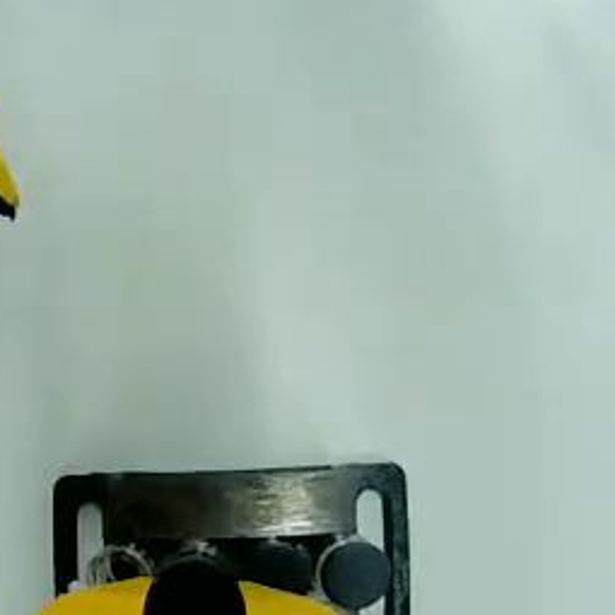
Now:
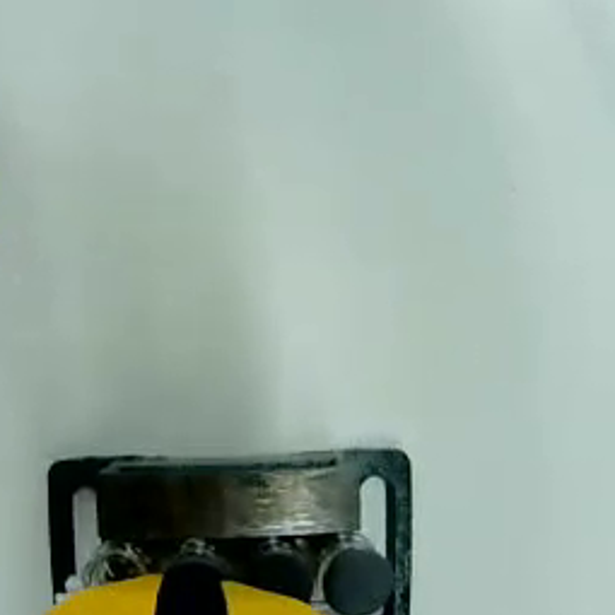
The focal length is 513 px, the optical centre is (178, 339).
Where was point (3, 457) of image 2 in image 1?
[6, 468]
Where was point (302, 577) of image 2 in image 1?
[301, 575]
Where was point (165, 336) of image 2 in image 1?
[167, 354]
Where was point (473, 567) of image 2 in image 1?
[473, 580]
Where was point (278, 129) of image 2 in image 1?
[276, 162]
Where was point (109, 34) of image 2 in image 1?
[118, 74]
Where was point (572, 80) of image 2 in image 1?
[557, 112]
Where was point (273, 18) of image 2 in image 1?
[272, 60]
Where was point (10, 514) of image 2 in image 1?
[11, 525]
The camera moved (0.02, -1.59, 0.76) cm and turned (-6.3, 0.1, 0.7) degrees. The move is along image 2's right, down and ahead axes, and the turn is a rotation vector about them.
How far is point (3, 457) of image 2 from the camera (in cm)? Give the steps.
In image 1: (6, 468)
Lens distortion: too large to triangulate
Depth ≈ 19.9 cm
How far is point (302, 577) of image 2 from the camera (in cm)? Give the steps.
In image 1: (301, 575)
Lens distortion: too large to triangulate
Depth ≈ 12.1 cm
